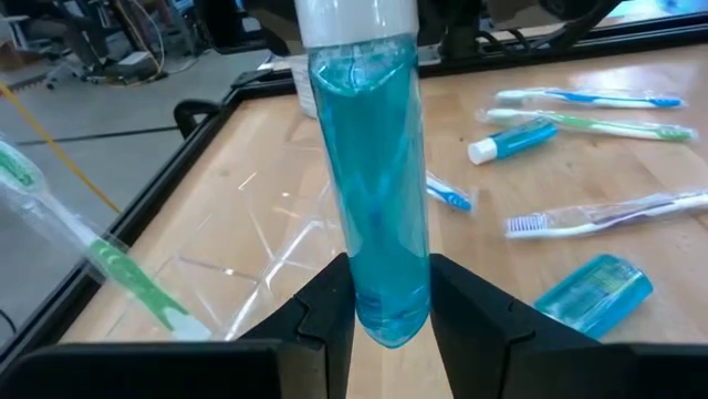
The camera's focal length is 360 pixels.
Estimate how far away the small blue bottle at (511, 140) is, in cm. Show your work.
Physical size ≈ 9.4 cm
Endpoints: (470, 157), (553, 125)
Size in pixels = sqrt((553 - 470)^2 + (157 - 125)^2) = 89 px
Depth = focal length * physical size / size in pixels = 360 * 9.4 / 89 = 38.0 cm
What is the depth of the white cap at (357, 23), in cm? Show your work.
Physical size ≈ 2.3 cm
Endpoints: (299, 23), (417, 23)
Size in pixels = 417 - 299 = 118 px
Depth = focal length * physical size / size in pixels = 360 * 2.3 / 118 = 7.0 cm
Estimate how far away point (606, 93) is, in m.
0.41
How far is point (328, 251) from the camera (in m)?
0.30
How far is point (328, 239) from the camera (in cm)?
31.3
